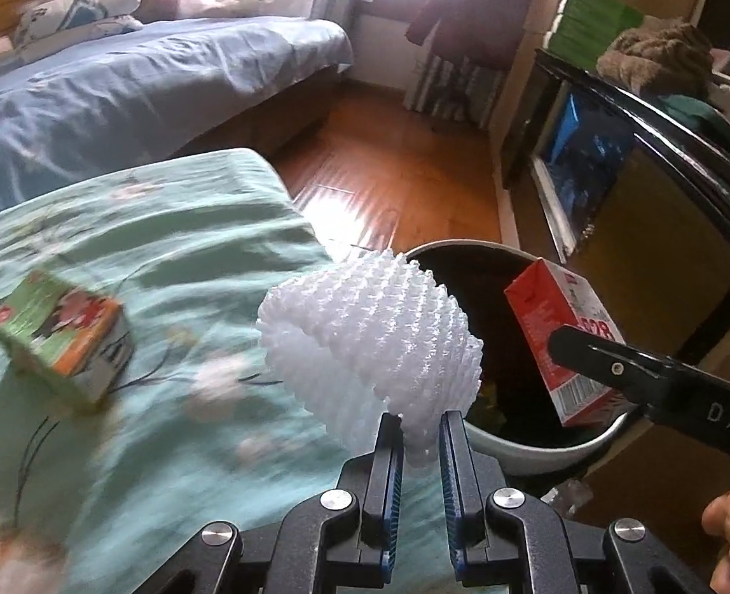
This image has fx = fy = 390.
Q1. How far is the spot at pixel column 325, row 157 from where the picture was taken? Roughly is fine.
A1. 1.5 metres

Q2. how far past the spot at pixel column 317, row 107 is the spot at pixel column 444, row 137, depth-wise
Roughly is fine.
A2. 0.4 metres

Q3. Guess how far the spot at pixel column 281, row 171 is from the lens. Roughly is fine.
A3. 1.3 metres

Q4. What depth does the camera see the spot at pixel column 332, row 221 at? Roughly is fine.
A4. 1.2 metres

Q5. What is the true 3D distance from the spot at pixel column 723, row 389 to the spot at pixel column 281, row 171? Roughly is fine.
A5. 1.4 metres

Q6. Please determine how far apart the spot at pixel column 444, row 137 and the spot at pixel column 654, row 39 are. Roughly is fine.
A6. 1.3 metres

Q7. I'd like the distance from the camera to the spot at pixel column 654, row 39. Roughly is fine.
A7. 0.6 metres

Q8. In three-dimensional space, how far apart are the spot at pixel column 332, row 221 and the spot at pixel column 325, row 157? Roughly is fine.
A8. 0.5 metres

